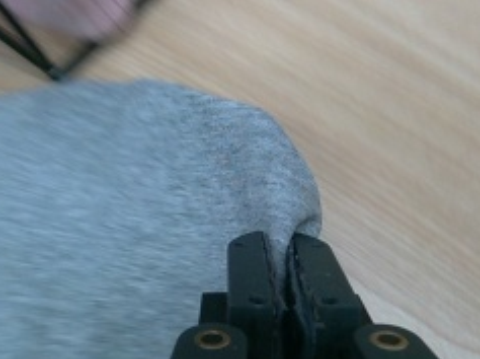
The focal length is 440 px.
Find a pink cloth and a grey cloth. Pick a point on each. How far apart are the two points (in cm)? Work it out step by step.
Pink cloth: pixel (94, 19), depth ~ 15.9 cm
Grey cloth: pixel (25, 226), depth ~ 11.9 cm
Offset in the image plane ~ 7.6 cm
Depth offset = 15.9 - 11.9 = 4.0 cm
Distance = sqrt(offset in the image plane**2 + depth offset**2) = sqrt(7.6**2 + 4.0**2) = 8.6 cm
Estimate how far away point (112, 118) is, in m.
0.131
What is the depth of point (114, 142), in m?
0.127
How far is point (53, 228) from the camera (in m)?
0.117
